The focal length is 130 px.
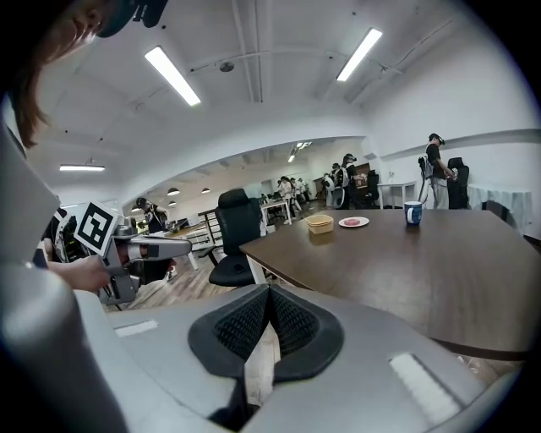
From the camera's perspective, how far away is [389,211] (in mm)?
621

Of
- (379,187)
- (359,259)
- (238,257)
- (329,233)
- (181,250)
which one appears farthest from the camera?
(379,187)

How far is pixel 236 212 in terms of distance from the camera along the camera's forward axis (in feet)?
4.428

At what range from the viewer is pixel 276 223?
4.385 metres

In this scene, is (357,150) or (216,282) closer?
(216,282)

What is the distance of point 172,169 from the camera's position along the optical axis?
275.5cm

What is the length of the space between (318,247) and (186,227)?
267.0 cm

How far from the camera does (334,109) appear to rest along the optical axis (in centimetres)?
271.7

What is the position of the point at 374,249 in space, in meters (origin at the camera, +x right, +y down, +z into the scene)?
(0.344, 0.103, 0.347)

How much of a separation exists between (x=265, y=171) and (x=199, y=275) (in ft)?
17.529

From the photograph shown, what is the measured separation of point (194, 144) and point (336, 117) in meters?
3.826

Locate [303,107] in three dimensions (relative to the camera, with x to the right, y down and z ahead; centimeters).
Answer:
(85.8, -287.8, 269.9)

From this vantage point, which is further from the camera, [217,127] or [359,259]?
[217,127]

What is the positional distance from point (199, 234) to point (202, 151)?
221.1 centimetres

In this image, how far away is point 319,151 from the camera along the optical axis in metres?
5.797

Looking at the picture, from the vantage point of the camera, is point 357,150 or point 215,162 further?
point 357,150

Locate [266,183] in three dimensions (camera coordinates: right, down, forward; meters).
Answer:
(-0.169, -1.636, 5.942)

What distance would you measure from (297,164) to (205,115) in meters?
4.690

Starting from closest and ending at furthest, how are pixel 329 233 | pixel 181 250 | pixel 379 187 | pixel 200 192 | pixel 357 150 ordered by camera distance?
pixel 181 250 < pixel 329 233 < pixel 379 187 < pixel 357 150 < pixel 200 192

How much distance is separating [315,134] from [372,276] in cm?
356.7

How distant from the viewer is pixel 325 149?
5312mm

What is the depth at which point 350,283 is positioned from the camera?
0.256 metres

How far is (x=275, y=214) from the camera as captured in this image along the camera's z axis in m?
5.149
